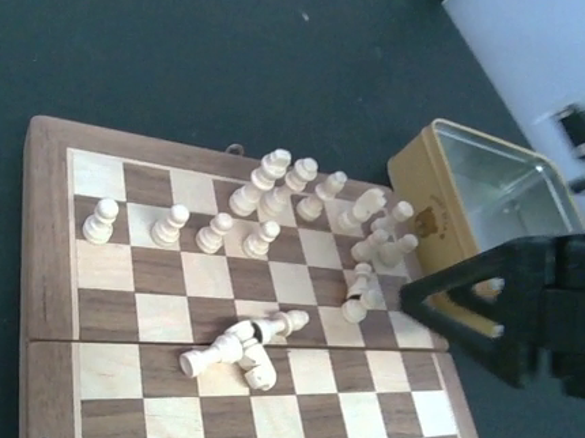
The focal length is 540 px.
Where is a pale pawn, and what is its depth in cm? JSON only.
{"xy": [309, 208], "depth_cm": 37.1}
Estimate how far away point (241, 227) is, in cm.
34.6
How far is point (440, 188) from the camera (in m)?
0.440
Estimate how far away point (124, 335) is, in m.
0.274
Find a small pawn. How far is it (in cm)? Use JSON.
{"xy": [98, 229], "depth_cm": 28.4}
